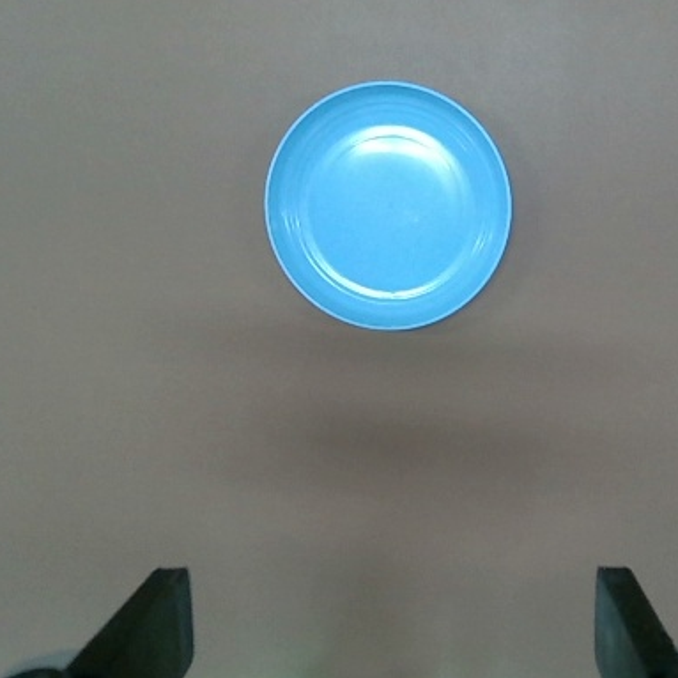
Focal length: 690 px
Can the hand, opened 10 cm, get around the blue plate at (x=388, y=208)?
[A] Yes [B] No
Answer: [B]
